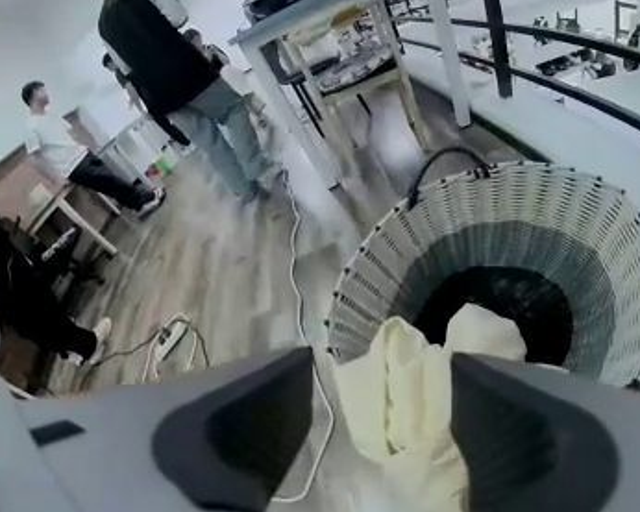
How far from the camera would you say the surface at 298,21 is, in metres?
approx. 0.758 metres
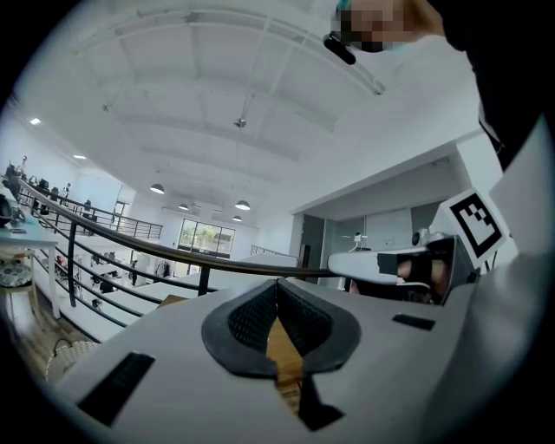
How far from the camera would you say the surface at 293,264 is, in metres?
approx. 2.621 metres
